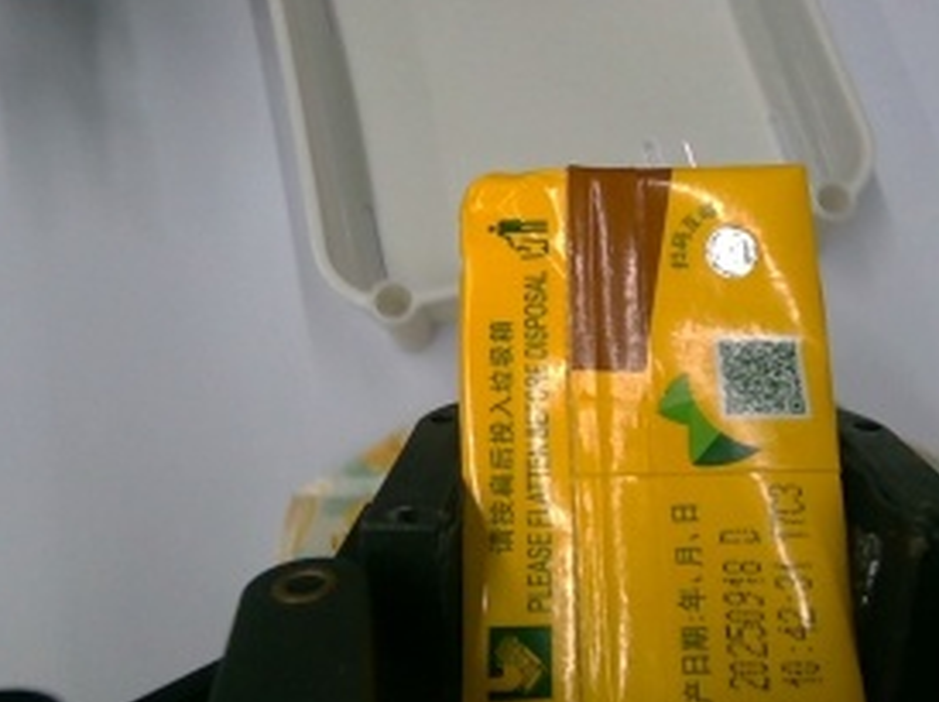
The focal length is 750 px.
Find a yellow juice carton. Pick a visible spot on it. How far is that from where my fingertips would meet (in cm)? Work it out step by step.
Where the fingertips would meet: at (630, 444), depth ≈ 11.2 cm
Yellow juice carton: at (659, 645), depth ≈ 7.5 cm
Forward = object depth − fingertip depth = 7.5 − 11.2 = -3.7 cm
Right of the fingertips ≈ 0.0 cm
Down from the fingertips ≈ 1.8 cm
Distance = √(forward² + right² + down²) = √((-3.7)² + 0.0² + 1.8²) = 4.1 cm
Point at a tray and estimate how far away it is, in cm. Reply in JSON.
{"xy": [443, 87], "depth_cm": 31.7}
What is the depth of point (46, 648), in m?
0.262
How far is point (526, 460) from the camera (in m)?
0.079
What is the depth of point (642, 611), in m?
0.076
